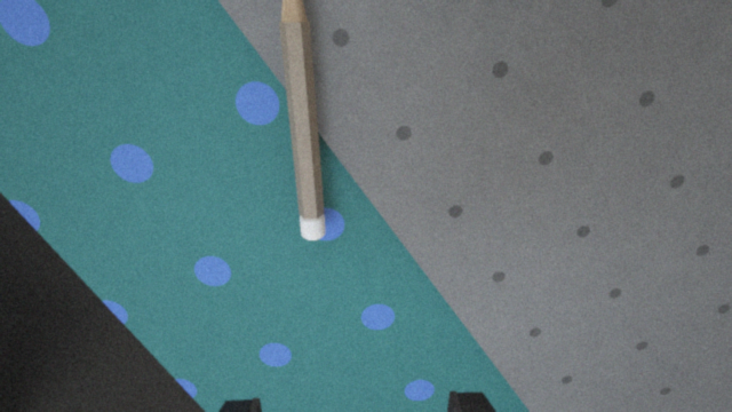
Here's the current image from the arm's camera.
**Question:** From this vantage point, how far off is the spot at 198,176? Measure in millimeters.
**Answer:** It's roughly 151 millimeters from the lens.

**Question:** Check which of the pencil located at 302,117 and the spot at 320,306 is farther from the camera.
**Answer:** I'd go with the spot at 320,306.

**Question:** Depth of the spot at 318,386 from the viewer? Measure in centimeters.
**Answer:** 20.0 centimeters or so.

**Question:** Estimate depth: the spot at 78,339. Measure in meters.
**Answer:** Maybe 1.147 meters.

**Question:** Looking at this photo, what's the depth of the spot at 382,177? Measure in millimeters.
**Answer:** Depth: 151 millimeters.

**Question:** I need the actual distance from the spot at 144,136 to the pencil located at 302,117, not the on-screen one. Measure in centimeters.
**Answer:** Looks like 5.7 centimeters.

